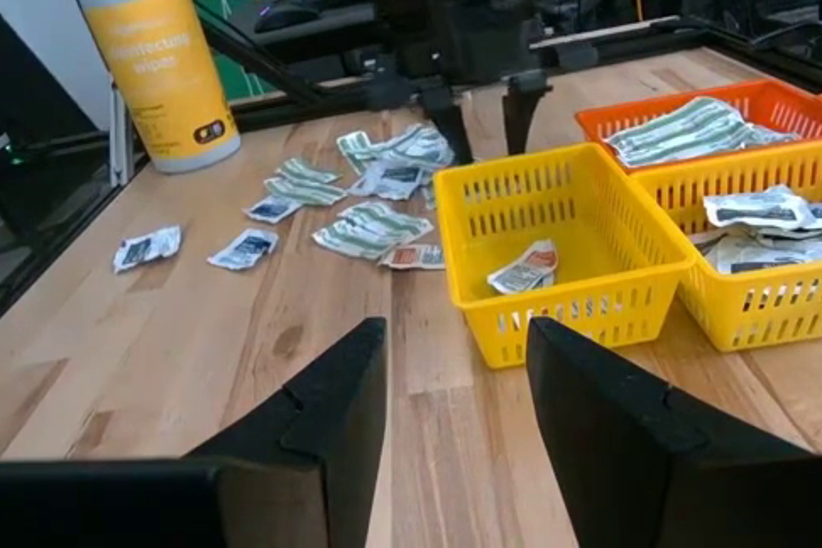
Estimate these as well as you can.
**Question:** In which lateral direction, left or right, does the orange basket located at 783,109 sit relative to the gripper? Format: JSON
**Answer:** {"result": "right"}

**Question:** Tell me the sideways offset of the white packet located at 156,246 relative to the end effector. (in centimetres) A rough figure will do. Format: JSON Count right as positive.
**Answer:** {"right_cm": -23}

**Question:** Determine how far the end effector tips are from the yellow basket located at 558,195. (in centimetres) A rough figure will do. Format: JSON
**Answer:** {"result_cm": 30}

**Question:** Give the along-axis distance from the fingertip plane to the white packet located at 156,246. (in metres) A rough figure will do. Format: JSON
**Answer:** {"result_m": 0.35}

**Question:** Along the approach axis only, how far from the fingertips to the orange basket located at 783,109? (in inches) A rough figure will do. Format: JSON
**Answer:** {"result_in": 12}

